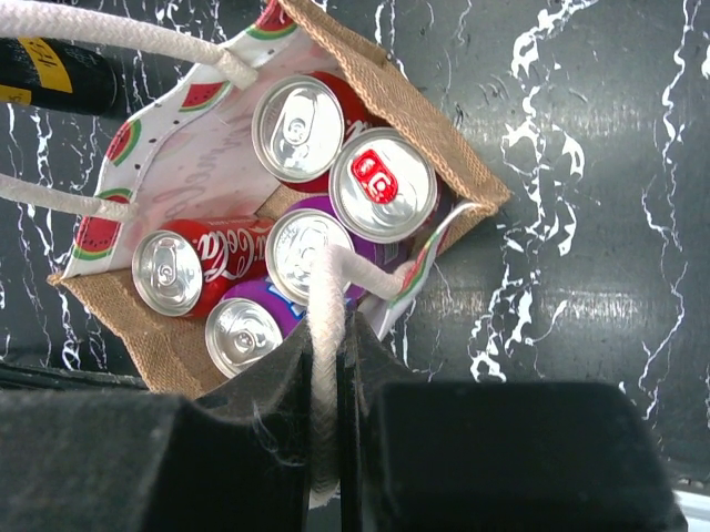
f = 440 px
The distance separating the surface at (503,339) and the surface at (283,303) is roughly 0.170 meters.
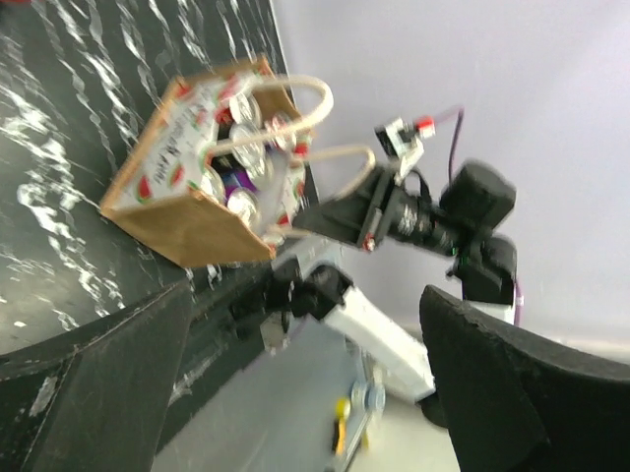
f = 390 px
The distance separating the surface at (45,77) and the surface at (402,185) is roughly 0.397 meters.
